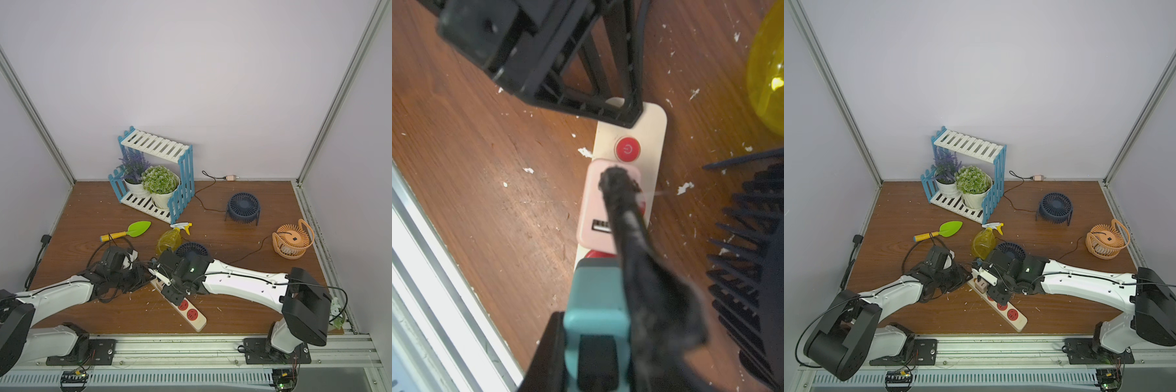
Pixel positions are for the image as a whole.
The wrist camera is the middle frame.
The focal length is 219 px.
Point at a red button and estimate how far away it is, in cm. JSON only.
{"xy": [628, 150], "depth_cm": 16.2}
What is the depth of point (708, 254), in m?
0.16
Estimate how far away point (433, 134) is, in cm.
19.0
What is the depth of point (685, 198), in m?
0.17
